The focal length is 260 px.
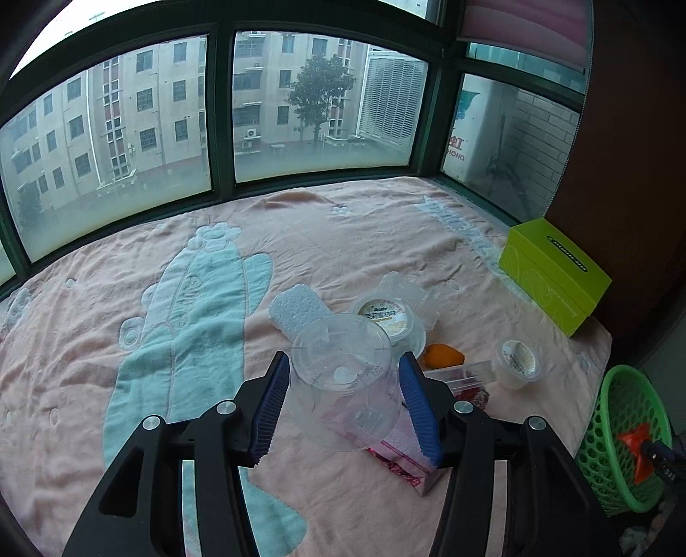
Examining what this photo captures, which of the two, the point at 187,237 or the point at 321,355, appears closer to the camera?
the point at 321,355

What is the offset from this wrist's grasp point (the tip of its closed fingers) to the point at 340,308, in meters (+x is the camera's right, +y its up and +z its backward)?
(-0.002, 0.014, -0.204)

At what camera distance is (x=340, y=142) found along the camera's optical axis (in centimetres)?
63.0

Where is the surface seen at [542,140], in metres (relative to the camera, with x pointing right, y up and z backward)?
(0.890, 0.672, -0.773)

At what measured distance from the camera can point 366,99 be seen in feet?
1.859

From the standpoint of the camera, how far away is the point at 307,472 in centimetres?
18.9

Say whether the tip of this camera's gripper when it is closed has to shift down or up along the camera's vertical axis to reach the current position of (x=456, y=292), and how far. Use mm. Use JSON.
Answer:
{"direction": "up", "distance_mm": 33}

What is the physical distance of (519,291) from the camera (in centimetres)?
39.9

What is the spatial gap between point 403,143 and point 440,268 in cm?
53.3

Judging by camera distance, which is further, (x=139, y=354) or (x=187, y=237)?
(x=187, y=237)

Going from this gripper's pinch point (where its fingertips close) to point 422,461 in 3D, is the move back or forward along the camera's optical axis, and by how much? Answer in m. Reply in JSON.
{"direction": "forward", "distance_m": 0.052}

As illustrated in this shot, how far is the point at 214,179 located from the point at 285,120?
21.4 cm

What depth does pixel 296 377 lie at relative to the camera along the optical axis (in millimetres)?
116

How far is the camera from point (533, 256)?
364 millimetres

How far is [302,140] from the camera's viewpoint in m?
0.574

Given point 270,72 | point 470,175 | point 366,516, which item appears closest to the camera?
point 366,516

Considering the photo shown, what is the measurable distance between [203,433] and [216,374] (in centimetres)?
21.3

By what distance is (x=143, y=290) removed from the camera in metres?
0.317

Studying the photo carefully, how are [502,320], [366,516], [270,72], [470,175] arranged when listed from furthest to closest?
[470,175] > [270,72] > [502,320] > [366,516]

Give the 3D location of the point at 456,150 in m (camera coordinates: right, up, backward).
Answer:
(0.465, 0.578, -0.896)

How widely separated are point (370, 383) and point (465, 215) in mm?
614

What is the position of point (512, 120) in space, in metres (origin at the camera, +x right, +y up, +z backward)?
(0.739, 0.745, -0.786)

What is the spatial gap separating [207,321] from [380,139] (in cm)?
68.5

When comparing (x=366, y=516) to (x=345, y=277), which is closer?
(x=366, y=516)

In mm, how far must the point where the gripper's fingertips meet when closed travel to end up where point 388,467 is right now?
139

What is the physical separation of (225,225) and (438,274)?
39.1 centimetres

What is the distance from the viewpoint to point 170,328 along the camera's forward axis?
281 millimetres
